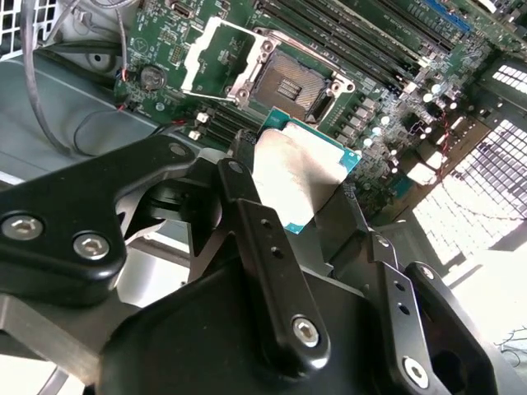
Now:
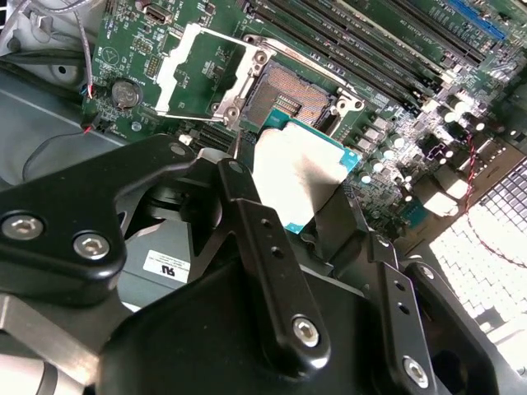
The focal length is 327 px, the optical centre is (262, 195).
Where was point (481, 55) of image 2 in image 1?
[451, 44]
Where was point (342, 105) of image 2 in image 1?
[336, 87]
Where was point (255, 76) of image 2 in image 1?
[263, 63]
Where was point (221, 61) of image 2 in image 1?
[234, 50]
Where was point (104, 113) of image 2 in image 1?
[133, 95]
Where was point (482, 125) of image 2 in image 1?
[454, 104]
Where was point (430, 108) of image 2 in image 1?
[410, 89]
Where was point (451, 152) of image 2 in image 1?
[430, 129]
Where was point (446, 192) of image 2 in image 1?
[426, 163]
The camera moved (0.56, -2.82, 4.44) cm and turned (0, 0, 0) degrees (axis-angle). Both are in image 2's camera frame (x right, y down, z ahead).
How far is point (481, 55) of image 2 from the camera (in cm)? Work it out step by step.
Match in image 1: (451, 44)
Lens distortion: small
Without the rotation = (451, 44) rotated by (0, 0, 0) degrees = (451, 44)
Disparity in x = 451 - 481 = -30 px
Pixels from centre = 451 - 262 = 189 px
Depth = (focal length * move right - pixels from centre * move ahead) / disparity = (327 * 0.56 - 189 * 4.44) / (-30) = (183.12 - 839.16) / (-30) = -656.04 / (-30) = 21.9 cm
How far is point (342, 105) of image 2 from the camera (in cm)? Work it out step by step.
Match in image 1: (336, 87)
Lens distortion: small
Without the rotation = (336, 87) rotated by (0, 0, 0) degrees = (336, 87)
Disparity in y = 87 - 105 = -18 px
Pixels from centre = 87 - 195 = -108 px
Depth = (focal length * move down - pixels from centre * move ahead) / disparity = (327 * (-2.82) - (-108) * 4.44) / (-18) = (-922.14 - (-479.52)) / (-18) = -442.62 / (-18) = 24.6 cm
